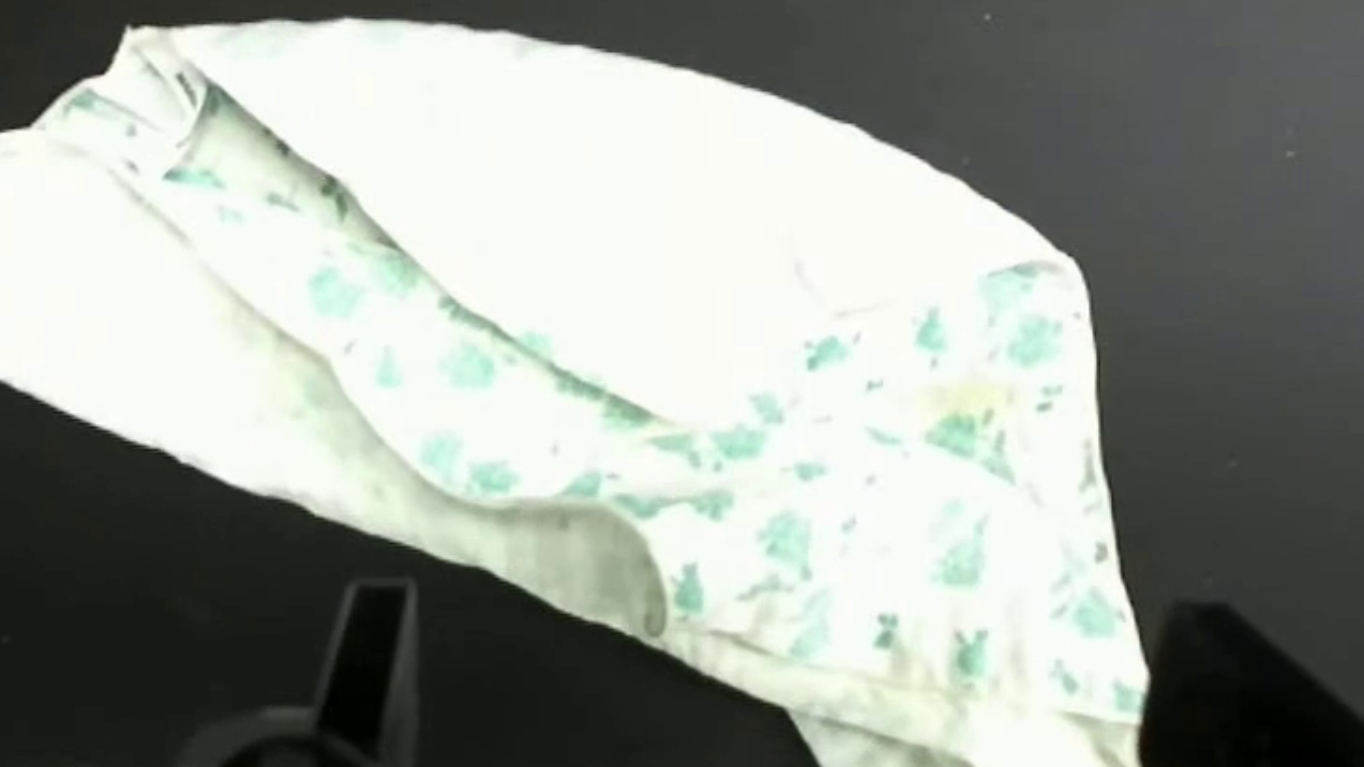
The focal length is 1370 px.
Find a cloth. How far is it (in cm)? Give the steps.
Location: (528, 300)
Endpoints: (477, 566), (748, 90)
Size in the image = sqrt((748 - 477)^2 + (566 - 90)^2) = 548 px
True size ≈ 12.9 cm
Depth = focal length * true size / size in the image = 1370 * 12.9 / 548 = 32.2 cm
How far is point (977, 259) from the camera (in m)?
0.314
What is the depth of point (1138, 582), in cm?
33.8
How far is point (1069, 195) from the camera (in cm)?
31.9
